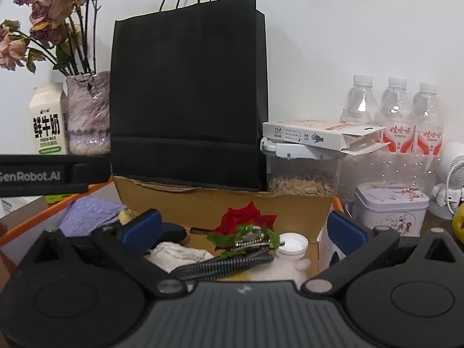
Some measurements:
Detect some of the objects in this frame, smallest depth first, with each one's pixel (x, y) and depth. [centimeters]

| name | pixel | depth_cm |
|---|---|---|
| red artificial rose | [250, 214] | 21.3 |
| purple cloth | [88, 213] | 22.4 |
| cardboard box | [353, 139] | 27.7 |
| white round plastic container | [295, 246] | 28.2 |
| white round plastic container | [401, 207] | 28.4 |
| plastic water bottle | [429, 121] | 33.7 |
| clear plastic food container | [293, 169] | 34.8 |
| milk carton | [48, 107] | 36.1 |
| plastic water bottle | [395, 113] | 36.2 |
| plastic water bottle | [361, 107] | 36.8 |

